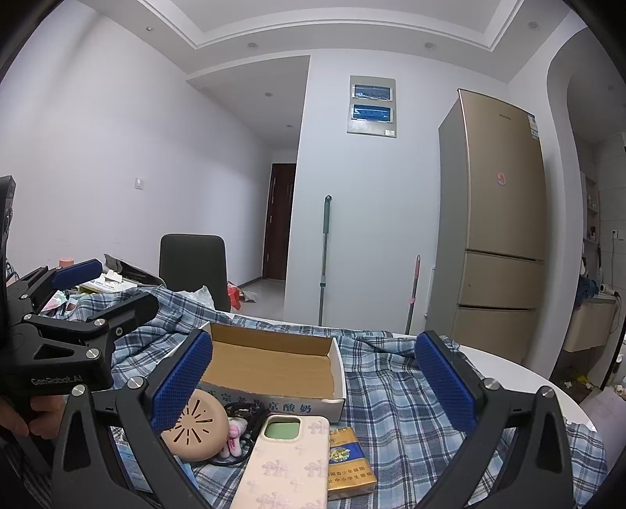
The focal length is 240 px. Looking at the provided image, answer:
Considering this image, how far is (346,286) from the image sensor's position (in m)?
1.51

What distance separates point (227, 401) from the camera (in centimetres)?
23.9

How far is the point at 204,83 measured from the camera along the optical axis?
177.6cm

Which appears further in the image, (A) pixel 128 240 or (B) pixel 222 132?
(B) pixel 222 132

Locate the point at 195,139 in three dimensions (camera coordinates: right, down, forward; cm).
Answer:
(-122.9, -127.8, 207.9)

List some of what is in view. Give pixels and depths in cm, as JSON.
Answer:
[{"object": "blue plaid cloth", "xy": [395, 394], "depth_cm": 30.6}, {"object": "phone case", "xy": [289, 465], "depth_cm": 15.3}, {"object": "empty cardboard box", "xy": [274, 364], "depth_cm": 37.5}]

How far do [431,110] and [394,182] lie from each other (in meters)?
0.65

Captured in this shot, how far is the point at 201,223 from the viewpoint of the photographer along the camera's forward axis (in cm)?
249.2

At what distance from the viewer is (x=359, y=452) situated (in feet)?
0.58

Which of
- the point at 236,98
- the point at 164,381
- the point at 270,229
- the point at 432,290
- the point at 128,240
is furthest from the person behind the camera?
the point at 270,229

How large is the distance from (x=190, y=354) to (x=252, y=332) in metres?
0.35

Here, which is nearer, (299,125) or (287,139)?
(299,125)

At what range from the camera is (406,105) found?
4.308 feet

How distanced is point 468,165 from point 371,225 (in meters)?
0.71

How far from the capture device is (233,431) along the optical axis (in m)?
0.18

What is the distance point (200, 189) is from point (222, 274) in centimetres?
164.1

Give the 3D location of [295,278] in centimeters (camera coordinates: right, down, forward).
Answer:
(-10.7, 10.8, 156.8)

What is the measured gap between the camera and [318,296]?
154.3 centimetres
